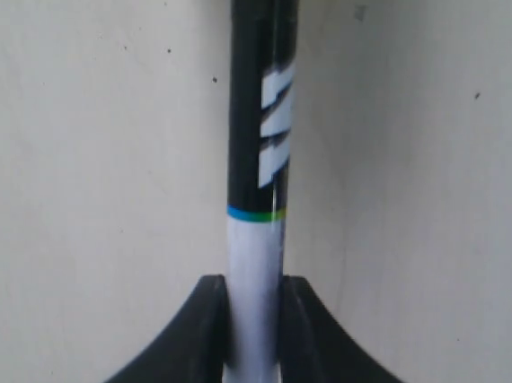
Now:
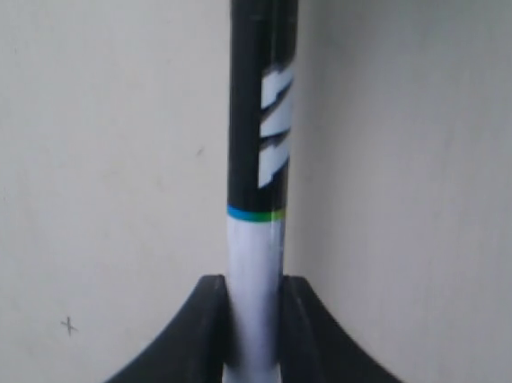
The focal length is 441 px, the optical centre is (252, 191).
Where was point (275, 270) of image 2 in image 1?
moved
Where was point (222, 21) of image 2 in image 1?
out of view
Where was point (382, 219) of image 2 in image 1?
out of view
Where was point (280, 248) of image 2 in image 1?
moved
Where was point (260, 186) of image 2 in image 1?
moved
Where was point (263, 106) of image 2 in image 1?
moved
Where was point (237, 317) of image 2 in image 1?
moved
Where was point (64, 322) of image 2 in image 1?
out of view
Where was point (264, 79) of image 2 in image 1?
moved
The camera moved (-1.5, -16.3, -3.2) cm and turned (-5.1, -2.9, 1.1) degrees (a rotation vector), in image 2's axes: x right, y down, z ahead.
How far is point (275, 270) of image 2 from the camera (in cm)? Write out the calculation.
In image 1: it moved, so can't triangulate
Depth by eye ~ 10.1 cm
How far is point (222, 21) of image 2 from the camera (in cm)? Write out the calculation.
In image 1: out of view, so can't triangulate
Depth by eye ~ 12.2 cm
